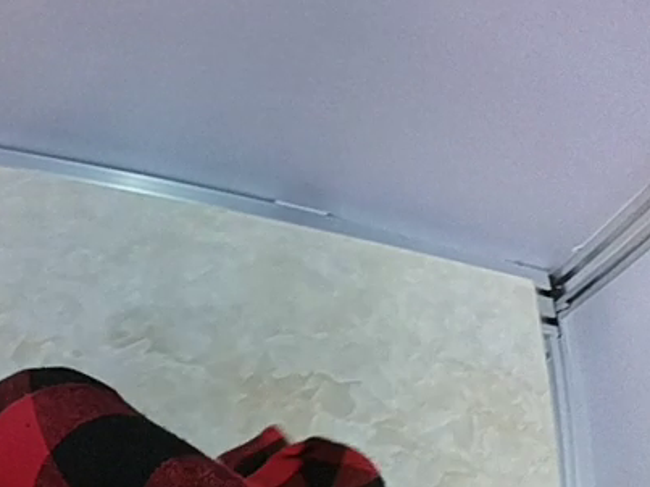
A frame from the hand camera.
the surface at (99, 116) depth (from camera) = 36.9 cm
the surface at (349, 87) depth (from camera) = 35.0 cm
3D distance between the surface at (508, 291) and the surface at (579, 247) = 9.2 cm
range to the surface at (613, 194) = 41.8 cm
deeper object, the surface at (116, 91) vs the surface at (508, 291) = The surface at (508, 291)
the surface at (260, 392) range from camera = 33.4 cm
